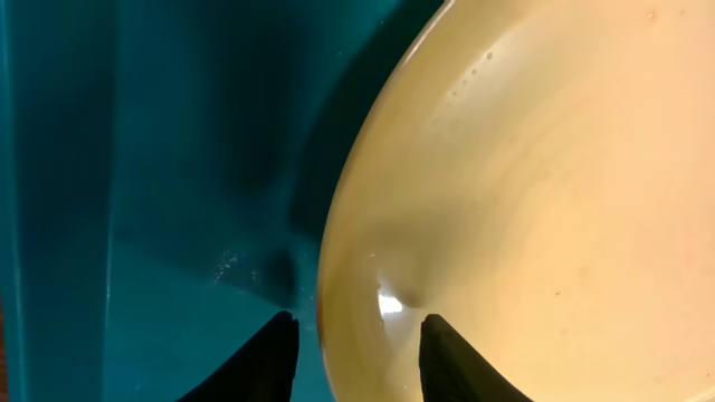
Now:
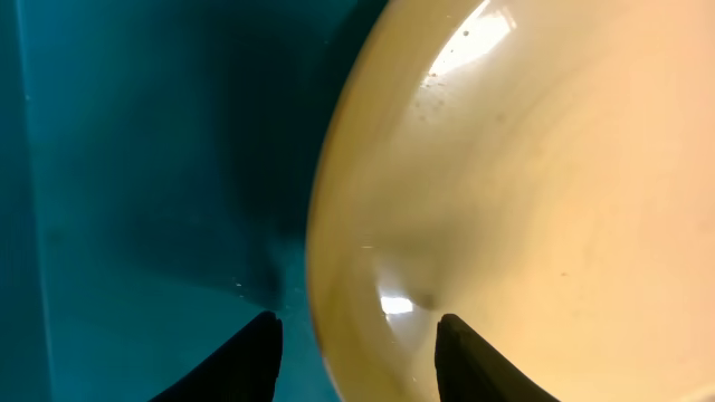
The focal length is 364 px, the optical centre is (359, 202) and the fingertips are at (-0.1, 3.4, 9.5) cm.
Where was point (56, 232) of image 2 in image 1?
[125, 229]
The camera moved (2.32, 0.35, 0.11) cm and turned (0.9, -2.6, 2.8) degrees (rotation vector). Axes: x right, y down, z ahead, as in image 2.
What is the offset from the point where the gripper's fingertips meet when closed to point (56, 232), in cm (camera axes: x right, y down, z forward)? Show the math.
In image 1: (125, 229)
Lens distortion: small
With the camera's turn undone = (125, 229) rotated by (-0.9, 2.6, -2.8) degrees = (149, 245)
Parallax in x = 149 − 56 = 93 px
Pixels from centre = 149 − 359 = -210 px
Depth = (focal length × move right − pixels from centre × move ahead) / parallax = (364 × 2.32 − (-210) × 0.11) / 93 = (844.48 − (-23.1)) / 93 = 867.58 / 93 = 9.3 cm
Right of the camera = (x − centre x) × depth / focal length = (56 − 359) × 9.3 / 364 = -7.7 cm
Down from the camera = (y − centre y) × depth / focal length = (232 − 202) × 9.3 / 364 = 0.8 cm
From the fingertips = (right, down, depth) − fingertips = (-7.7, 0.8, 9.3) − (-0.1, 3.4, 9.5) = (-7.6, -2.6, -0.2) cm
Would the fingertips close on that exact spot? no
